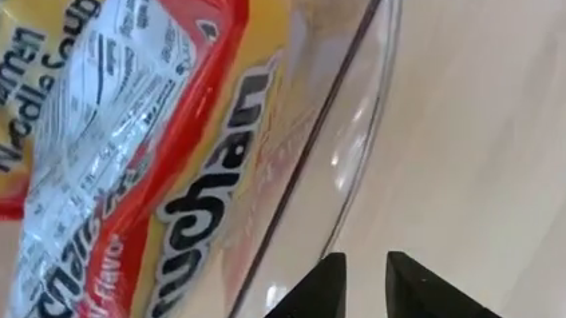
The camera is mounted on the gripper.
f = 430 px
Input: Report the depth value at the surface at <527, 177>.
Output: around 0.198 meters
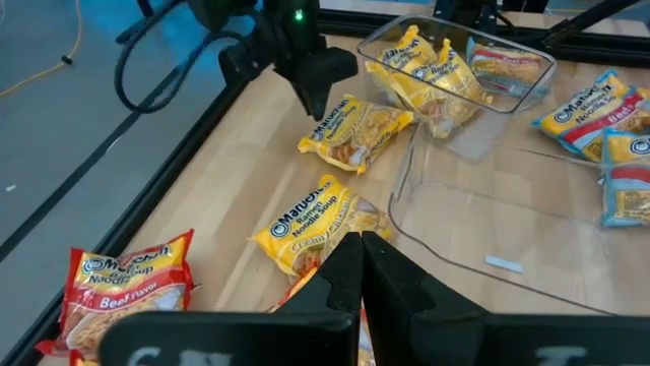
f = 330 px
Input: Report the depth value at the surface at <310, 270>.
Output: around 0.315 meters
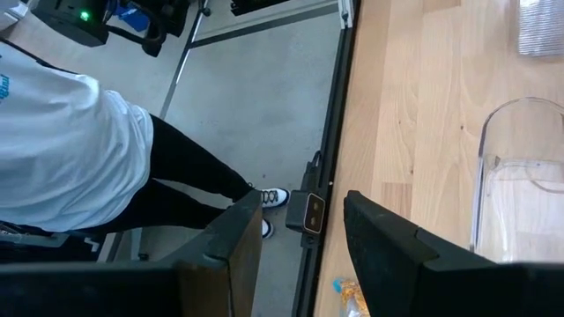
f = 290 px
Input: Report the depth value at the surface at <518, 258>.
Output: around 0.269 meters
